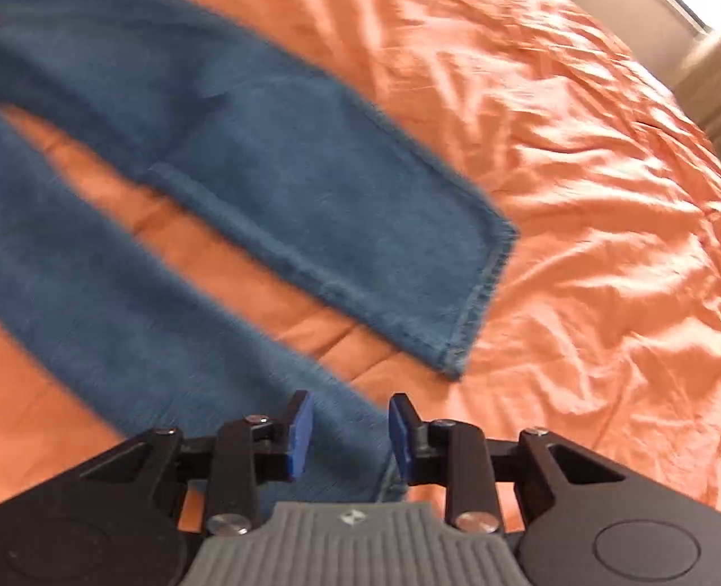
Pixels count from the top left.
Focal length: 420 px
The distance between the lens and the surface at [294, 197] is 30.0 cm.
In camera coordinates, the bedspread at [614, 203] has a depth of 41.1 cm.
The depth of the surface at [401, 47] is 39.8 cm.
In this image, the depth of the surface at [432, 129] is roughly 37.0 cm.
From where the picture was taken, the surface at [66, 255] is about 22.4 cm away.
